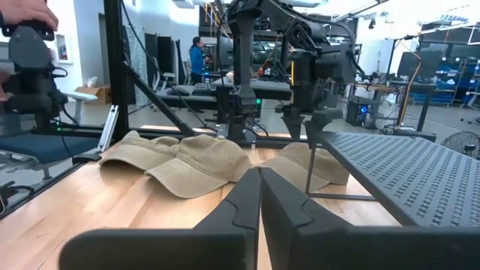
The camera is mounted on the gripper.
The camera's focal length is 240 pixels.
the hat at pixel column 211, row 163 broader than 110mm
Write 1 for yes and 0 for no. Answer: 1
